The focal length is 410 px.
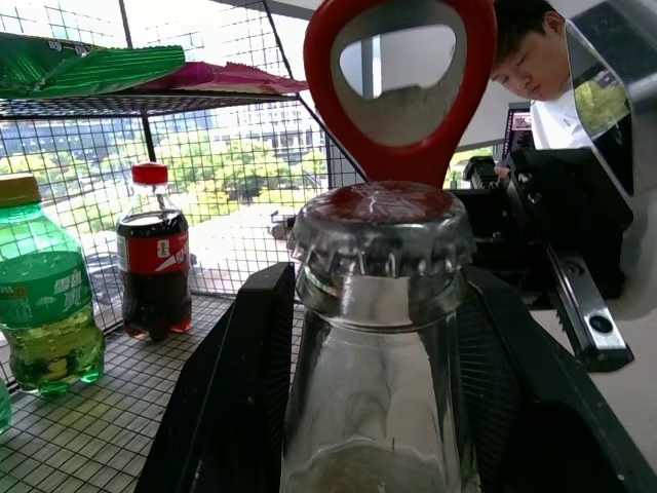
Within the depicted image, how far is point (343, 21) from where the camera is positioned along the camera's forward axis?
0.273 feet

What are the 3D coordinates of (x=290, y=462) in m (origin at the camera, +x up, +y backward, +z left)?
(-0.044, -0.084, 0.009)

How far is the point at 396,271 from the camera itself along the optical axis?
70 mm

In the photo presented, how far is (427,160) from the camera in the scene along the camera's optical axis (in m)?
0.098

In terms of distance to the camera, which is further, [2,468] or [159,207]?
[159,207]

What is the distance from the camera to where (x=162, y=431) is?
0.193 ft

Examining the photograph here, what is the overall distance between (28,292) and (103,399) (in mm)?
90

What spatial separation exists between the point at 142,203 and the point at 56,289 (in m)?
0.100

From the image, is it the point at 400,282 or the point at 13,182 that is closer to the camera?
the point at 400,282

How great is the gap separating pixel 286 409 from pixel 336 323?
0.024 m

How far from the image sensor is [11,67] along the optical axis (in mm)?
129

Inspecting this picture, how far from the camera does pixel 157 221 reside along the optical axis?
34.8cm

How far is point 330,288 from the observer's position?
0.246 ft

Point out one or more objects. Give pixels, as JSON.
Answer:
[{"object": "red bottle opener", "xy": [399, 92]}]

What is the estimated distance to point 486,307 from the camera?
7.5cm

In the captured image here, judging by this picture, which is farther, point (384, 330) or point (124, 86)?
point (124, 86)

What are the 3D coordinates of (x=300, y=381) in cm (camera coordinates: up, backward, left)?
(-2.7, -8.3, 0.6)

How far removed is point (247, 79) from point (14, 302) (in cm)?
21.3
